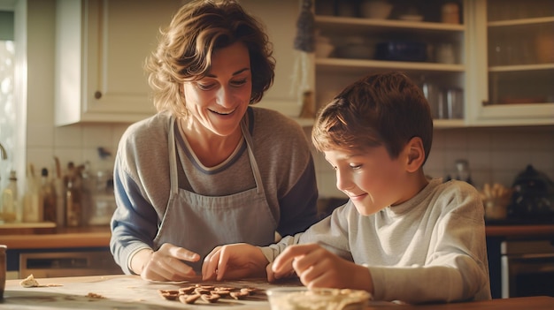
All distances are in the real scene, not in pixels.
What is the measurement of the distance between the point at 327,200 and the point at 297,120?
49 cm

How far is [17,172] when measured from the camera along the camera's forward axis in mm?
3396

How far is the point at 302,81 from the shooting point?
11.0ft

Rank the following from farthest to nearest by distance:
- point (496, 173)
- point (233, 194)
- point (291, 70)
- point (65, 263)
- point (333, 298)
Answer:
point (496, 173) > point (291, 70) > point (65, 263) > point (233, 194) > point (333, 298)

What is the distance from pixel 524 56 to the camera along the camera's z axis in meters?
3.66

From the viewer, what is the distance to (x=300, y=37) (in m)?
3.32

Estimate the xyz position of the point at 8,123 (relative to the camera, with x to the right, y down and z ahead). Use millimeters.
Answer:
(-1385, -164, 3514)

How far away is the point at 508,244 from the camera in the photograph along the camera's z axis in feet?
10.4

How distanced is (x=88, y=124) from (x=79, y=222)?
19.2 inches

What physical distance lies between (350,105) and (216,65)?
1.27ft

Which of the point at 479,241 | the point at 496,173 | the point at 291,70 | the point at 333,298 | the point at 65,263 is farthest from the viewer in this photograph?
the point at 496,173

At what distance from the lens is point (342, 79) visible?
380 cm

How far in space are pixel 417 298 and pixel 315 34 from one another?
251 centimetres

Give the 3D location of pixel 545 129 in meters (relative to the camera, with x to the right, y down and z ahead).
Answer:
(1.57, -0.15, 3.97)

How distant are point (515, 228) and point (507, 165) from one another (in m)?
0.89

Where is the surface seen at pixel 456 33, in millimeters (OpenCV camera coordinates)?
(979, -667, 3721)

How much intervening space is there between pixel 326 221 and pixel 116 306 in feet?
1.94

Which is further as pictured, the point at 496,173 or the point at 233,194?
the point at 496,173

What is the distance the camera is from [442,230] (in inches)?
49.6

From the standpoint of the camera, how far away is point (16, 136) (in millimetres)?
3461

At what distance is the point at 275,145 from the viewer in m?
1.82

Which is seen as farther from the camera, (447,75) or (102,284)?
(447,75)

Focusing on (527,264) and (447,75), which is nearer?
(527,264)
